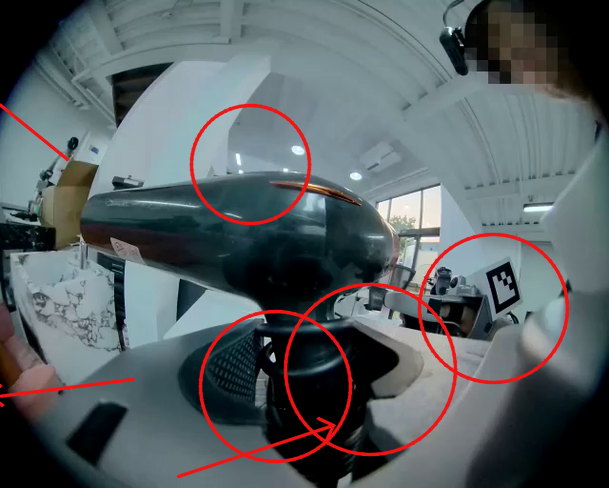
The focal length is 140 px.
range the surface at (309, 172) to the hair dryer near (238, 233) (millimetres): 7116
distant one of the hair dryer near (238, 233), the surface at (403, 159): surface at (403, 159)
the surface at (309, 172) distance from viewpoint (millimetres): 6327
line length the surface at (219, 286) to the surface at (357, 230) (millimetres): 92
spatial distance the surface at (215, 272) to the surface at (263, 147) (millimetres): 6588
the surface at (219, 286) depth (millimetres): 81
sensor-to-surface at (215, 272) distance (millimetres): 74
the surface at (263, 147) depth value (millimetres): 5078
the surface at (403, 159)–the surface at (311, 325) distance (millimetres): 6434
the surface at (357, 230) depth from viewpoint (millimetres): 82
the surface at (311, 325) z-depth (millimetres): 78
